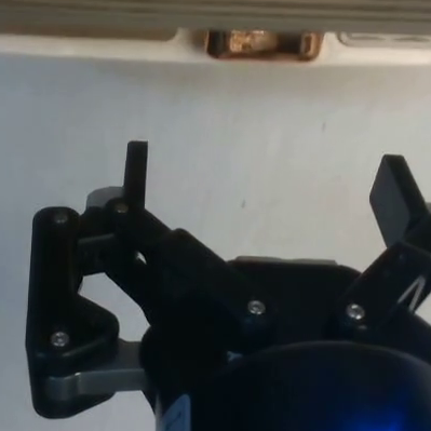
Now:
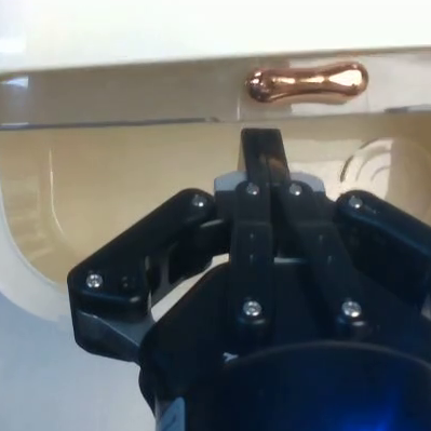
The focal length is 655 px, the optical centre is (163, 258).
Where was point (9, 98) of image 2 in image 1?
out of view
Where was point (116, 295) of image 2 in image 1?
moved
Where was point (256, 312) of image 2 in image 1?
moved
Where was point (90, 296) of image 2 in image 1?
moved
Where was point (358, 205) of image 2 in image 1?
moved
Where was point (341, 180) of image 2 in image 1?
out of view
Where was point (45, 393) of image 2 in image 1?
out of view
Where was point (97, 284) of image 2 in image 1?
moved
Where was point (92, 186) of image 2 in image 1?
out of view
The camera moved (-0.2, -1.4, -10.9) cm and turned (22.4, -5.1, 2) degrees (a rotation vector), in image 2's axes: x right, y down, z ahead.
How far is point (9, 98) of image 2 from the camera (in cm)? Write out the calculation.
In image 1: out of view, so can't triangulate
Estimated depth ≈ 25.8 cm
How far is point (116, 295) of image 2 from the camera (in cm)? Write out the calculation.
In image 1: it moved, so can't triangulate
Estimated depth ≈ 15.9 cm
